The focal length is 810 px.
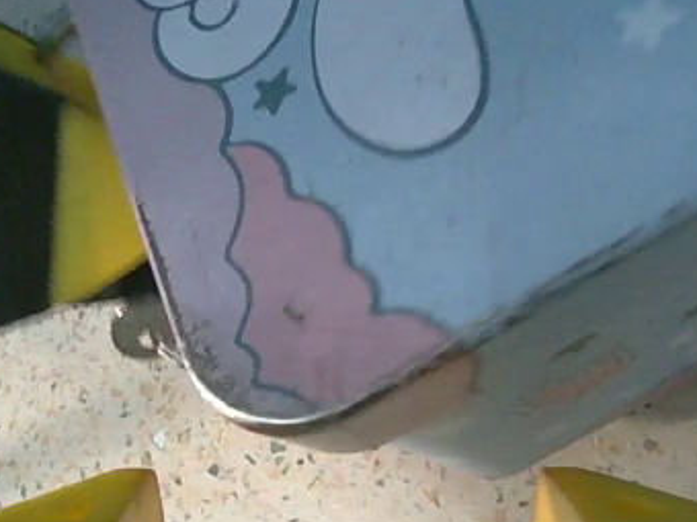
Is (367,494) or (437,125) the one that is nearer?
(437,125)

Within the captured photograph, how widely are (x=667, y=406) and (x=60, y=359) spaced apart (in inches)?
6.19

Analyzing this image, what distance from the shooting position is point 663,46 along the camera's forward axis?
7.6 cm

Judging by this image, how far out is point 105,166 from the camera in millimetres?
126

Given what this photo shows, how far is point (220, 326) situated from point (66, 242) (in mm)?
55

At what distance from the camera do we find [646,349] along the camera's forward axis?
0.107 metres

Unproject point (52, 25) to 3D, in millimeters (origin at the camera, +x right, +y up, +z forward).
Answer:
(-103, 82, 272)

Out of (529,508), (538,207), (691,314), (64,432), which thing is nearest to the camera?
(538,207)

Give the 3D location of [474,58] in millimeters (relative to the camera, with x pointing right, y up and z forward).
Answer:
(13, 22, 84)

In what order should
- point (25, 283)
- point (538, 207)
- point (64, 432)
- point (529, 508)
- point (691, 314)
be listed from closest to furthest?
point (538, 207)
point (691, 314)
point (25, 283)
point (529, 508)
point (64, 432)

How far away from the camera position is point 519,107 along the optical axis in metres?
0.080

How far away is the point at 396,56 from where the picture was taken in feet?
0.289

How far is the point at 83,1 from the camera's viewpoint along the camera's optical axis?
11.3 cm

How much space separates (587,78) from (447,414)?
0.040 meters

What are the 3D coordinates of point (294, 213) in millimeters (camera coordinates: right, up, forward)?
(-6, 5, 86)

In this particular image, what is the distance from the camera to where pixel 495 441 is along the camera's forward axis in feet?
0.383

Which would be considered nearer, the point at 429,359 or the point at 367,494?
the point at 429,359

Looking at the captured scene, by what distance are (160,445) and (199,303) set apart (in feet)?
0.393

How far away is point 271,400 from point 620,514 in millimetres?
36

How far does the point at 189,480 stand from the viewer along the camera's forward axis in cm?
19.0

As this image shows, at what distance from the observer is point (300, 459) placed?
177 mm
